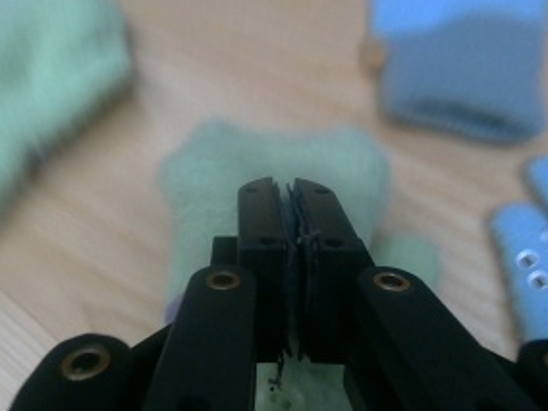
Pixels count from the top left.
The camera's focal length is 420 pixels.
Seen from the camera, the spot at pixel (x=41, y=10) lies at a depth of 152 mm.
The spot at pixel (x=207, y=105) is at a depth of 169 mm.
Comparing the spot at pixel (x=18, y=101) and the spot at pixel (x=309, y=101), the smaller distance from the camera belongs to the spot at pixel (x=18, y=101).
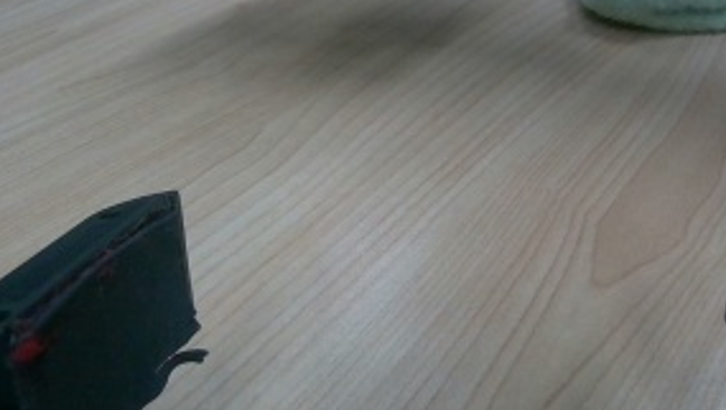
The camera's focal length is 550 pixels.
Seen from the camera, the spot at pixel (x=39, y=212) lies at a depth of 190 mm.
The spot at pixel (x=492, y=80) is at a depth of 222 mm.
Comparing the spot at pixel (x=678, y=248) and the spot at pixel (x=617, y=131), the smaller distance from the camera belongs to the spot at pixel (x=678, y=248).
